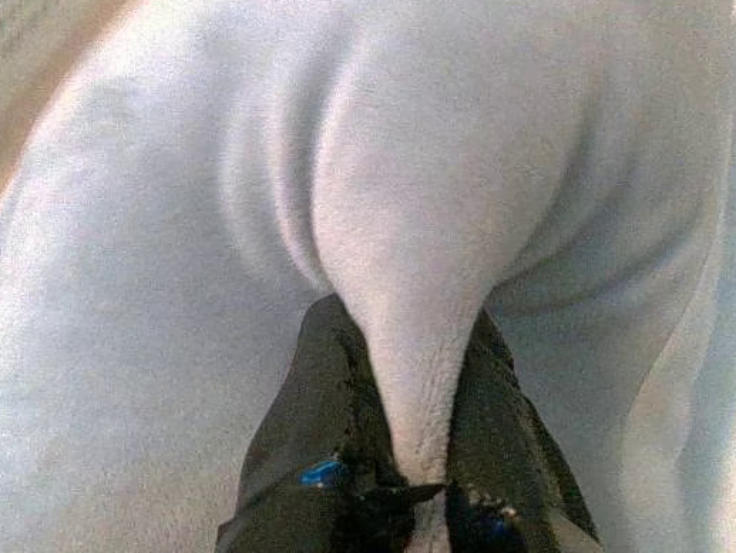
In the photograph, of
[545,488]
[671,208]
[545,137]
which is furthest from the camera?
[671,208]

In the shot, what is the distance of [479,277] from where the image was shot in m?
0.07

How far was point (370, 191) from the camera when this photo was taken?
0.254ft

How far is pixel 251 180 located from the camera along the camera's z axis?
0.10 m

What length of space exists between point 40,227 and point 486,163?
0.08 m

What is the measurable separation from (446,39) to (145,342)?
0.07m

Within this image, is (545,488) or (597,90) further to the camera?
(597,90)

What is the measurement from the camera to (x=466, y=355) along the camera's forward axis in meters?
0.07

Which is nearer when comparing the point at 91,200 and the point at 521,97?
the point at 521,97

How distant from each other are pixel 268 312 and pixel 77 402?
0.04 meters

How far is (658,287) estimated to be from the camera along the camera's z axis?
4.63 inches

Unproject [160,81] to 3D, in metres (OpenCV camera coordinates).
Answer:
(-0.039, -0.036, 0.106)

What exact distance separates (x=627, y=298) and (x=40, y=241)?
113mm

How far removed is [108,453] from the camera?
0.09m

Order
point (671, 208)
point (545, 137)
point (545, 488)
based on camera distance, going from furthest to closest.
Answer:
point (671, 208), point (545, 137), point (545, 488)

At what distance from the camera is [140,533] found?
8.7cm

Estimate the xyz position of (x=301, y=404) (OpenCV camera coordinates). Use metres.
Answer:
(-0.008, 0.015, 0.066)

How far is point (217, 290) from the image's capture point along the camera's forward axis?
0.10m

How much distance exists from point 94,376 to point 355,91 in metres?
0.07

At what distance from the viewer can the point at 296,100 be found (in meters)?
0.09

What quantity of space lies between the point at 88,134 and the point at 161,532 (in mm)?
72

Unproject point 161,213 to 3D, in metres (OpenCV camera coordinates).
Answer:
(-0.037, -0.011, 0.103)

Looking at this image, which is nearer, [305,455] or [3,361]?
[305,455]
